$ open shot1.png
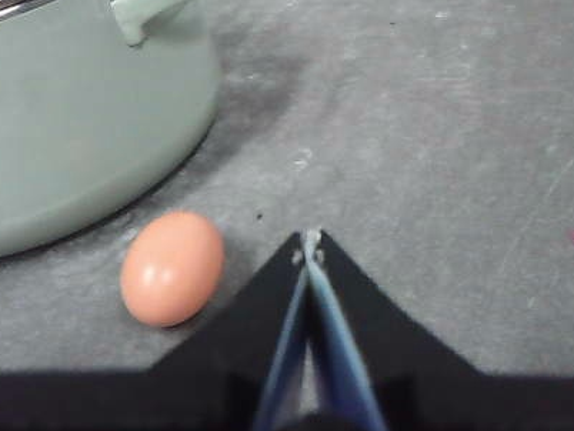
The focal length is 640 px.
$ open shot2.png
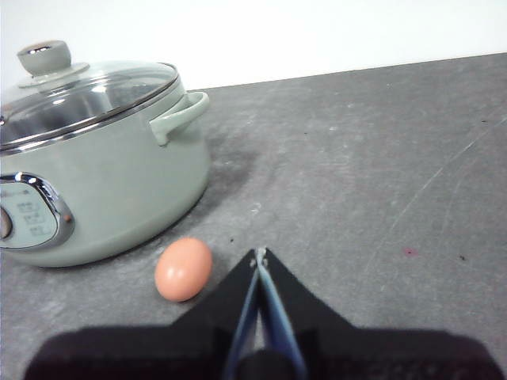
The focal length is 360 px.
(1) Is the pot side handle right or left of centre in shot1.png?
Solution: left
